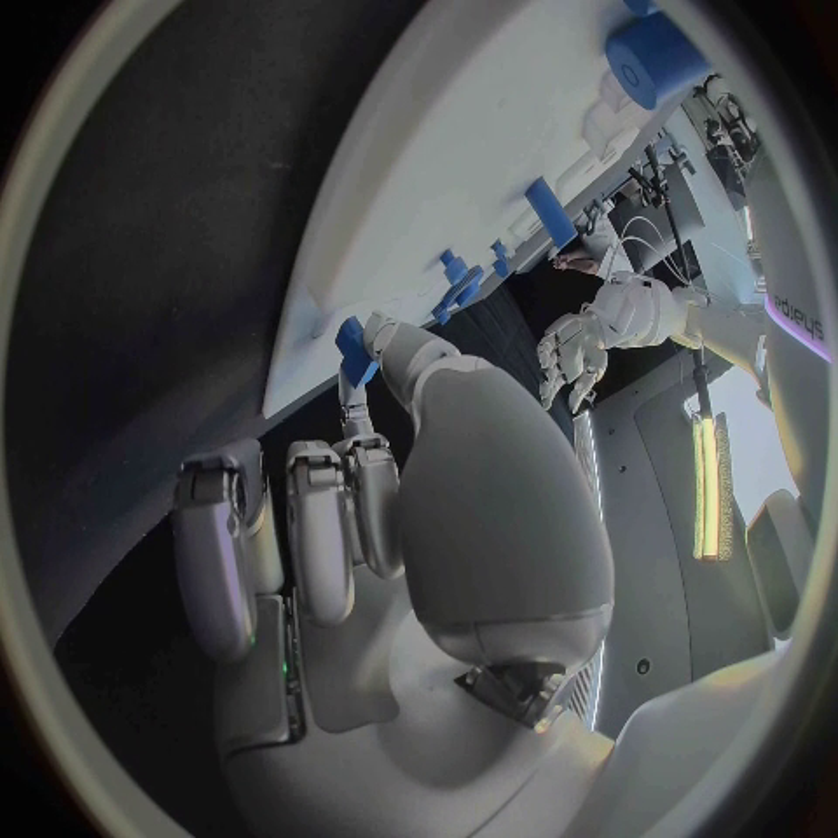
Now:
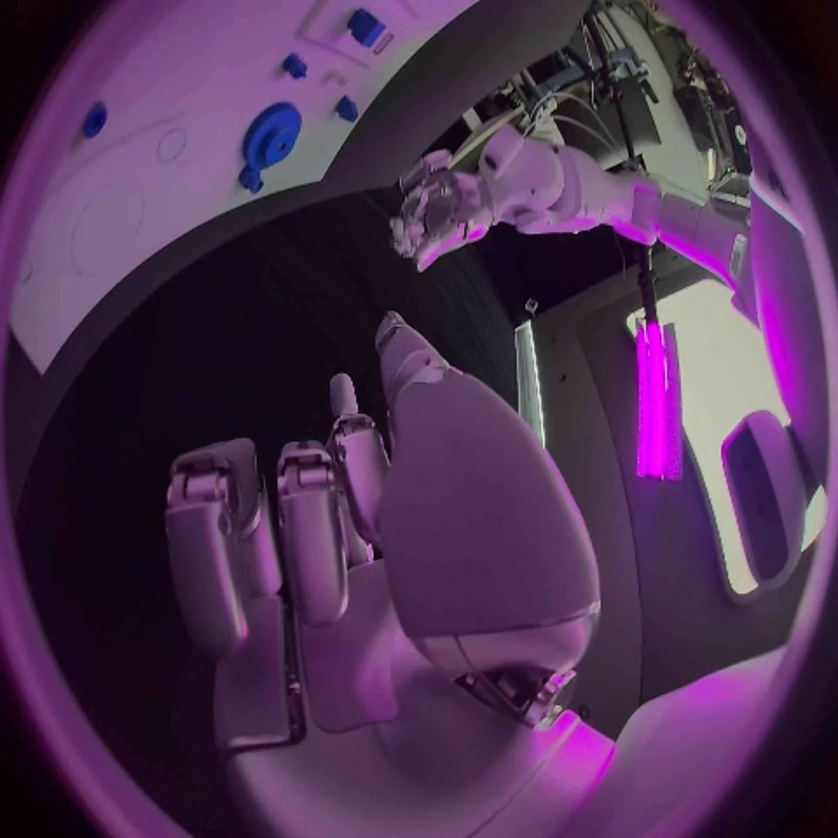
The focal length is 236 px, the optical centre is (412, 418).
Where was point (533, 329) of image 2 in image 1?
[591, 419]
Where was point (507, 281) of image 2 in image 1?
hidden
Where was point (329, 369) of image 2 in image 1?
hidden
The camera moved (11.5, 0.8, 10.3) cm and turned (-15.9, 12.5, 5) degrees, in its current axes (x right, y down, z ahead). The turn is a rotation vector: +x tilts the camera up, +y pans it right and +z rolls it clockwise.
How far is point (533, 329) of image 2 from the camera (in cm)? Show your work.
Match in image 1: (591, 419)
Lens distortion: too large to triangulate
Depth by eye ≈ 272.9 cm
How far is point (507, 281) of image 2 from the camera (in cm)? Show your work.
Match in image 1: hidden, so can't triangulate
Depth by eye ≈ 285.0 cm
